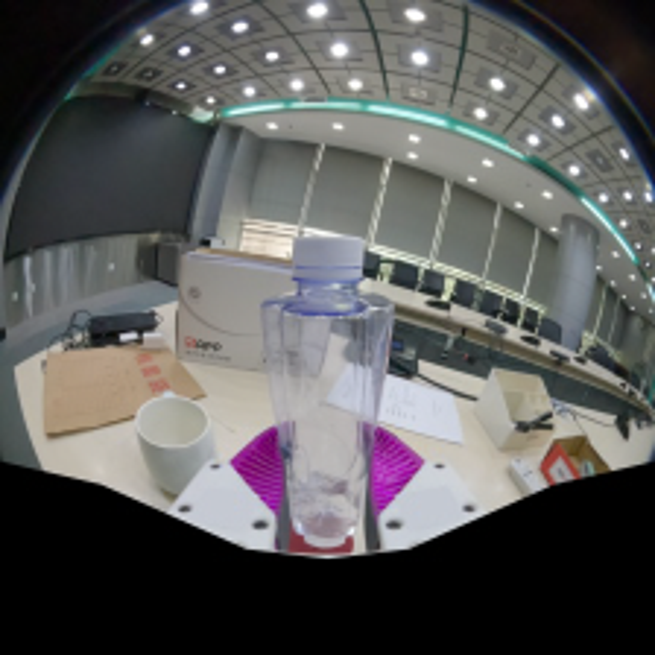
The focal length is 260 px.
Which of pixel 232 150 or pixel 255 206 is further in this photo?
pixel 255 206

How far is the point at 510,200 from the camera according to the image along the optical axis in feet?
12.45

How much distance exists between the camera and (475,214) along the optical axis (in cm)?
452.2

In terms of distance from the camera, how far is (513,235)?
4507 mm

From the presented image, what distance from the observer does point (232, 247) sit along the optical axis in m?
4.72

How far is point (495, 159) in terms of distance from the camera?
254.2 centimetres

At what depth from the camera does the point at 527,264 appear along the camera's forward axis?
4.64 meters

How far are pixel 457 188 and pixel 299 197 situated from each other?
340.5 centimetres

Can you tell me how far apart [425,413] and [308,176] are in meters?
5.26

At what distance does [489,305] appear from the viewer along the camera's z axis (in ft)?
15.10

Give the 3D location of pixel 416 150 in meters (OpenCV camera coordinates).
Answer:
(1.537, -3.080, 3.493)

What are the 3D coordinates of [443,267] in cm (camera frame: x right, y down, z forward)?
(241.1, -124.0, 494.2)

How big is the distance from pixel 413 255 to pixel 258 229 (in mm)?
3267

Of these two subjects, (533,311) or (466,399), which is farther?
(533,311)

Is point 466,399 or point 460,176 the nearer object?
point 466,399

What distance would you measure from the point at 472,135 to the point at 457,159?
1.00 m

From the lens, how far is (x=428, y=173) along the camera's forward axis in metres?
4.39

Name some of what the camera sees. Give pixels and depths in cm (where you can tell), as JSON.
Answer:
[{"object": "large white box", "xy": [229, 296], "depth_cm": 45.3}, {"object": "brown paper bag", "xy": [112, 384]}, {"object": "clear plastic water bottle", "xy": [326, 375]}, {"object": "white table", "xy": [469, 425], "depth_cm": 48.0}, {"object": "white paper cup", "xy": [173, 443]}]
